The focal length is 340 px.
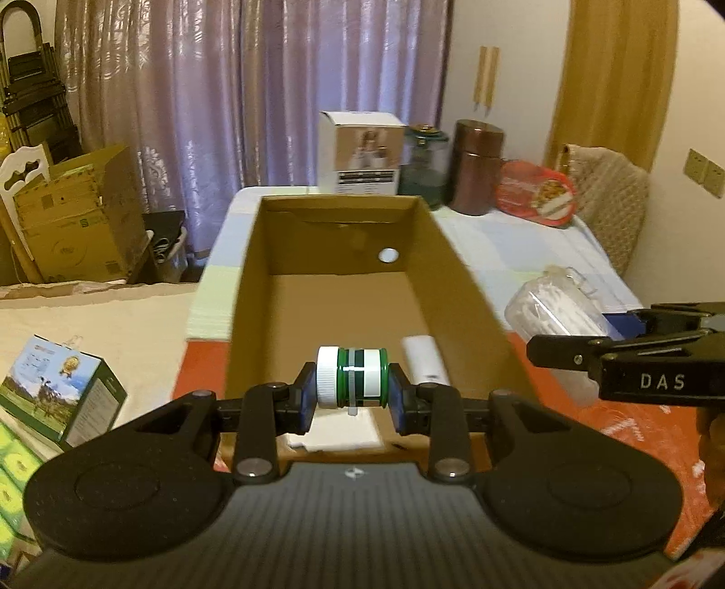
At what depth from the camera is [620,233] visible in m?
0.810

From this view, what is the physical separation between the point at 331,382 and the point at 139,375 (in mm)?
711

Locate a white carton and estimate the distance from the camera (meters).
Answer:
[360,158], 0.579 meters

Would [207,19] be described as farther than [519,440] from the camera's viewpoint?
Yes

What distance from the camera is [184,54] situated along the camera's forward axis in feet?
3.492

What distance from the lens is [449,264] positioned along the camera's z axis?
354mm

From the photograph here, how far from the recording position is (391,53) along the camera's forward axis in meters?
1.175

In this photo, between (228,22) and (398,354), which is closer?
(398,354)

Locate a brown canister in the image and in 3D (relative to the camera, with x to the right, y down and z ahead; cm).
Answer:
[476, 167], at (25.1, -24.6, 63.3)

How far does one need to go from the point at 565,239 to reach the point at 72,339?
126.8 cm

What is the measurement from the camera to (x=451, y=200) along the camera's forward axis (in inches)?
27.55

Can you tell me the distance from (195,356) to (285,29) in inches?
52.47

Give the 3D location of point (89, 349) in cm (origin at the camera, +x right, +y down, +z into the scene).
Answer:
(-67.8, 15.8, 66.0)

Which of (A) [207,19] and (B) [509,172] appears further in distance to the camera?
(A) [207,19]

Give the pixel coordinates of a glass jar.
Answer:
(422, 165)

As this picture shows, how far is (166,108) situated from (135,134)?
8.17 inches

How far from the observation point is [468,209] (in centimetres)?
68.6

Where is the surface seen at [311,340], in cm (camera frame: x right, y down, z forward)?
(-5.1, 6.4, 40.1)

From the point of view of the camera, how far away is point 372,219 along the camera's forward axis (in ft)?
1.459

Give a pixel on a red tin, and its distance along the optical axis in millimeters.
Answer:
[535, 193], 670 millimeters

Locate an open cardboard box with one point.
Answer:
(267, 276)

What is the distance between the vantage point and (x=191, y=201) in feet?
5.036
